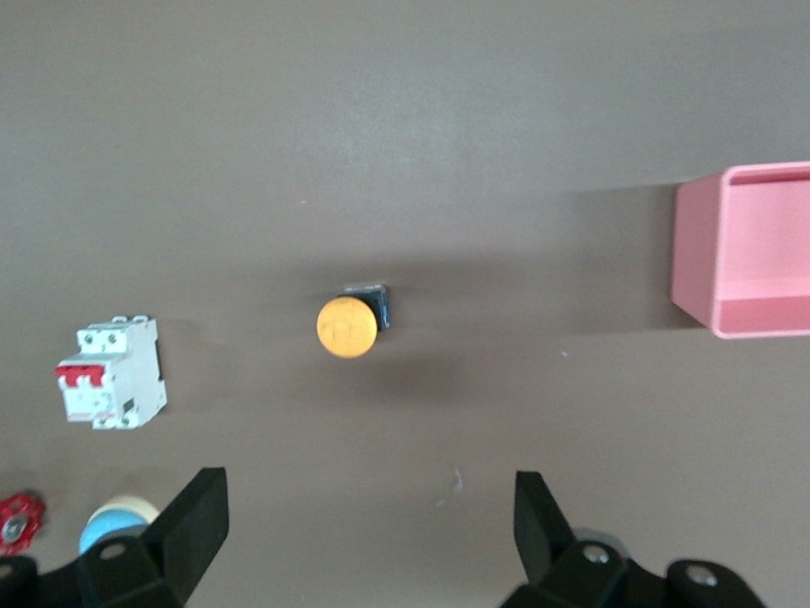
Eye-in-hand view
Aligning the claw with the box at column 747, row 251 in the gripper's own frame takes 27 cm right and 8 cm up.
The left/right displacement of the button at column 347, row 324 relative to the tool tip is 3 cm left.
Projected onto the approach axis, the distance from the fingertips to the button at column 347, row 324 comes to 15 cm.
